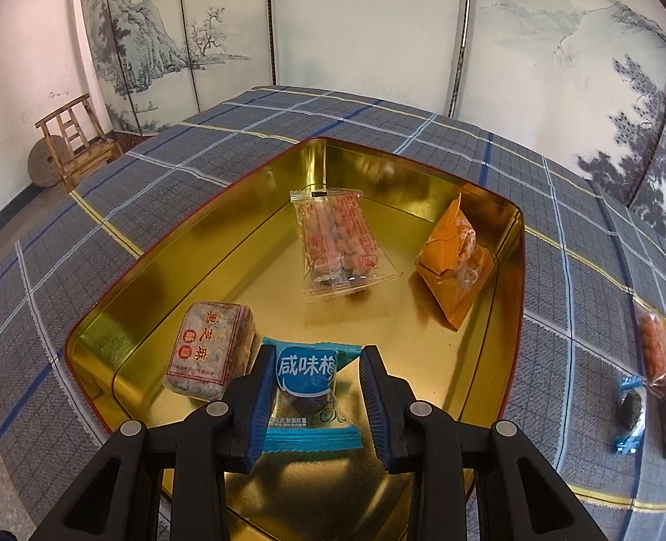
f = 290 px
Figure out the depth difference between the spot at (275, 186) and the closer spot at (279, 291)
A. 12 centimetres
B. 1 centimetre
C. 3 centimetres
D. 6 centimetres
C
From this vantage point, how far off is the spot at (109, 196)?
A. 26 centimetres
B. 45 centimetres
A
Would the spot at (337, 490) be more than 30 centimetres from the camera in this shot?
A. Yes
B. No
B
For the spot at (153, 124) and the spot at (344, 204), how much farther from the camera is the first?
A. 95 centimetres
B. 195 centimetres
A
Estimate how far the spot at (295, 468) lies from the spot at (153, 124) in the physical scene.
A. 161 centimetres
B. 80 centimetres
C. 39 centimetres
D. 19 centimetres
A
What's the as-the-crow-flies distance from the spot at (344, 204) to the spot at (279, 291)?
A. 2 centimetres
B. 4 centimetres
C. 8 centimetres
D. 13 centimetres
C
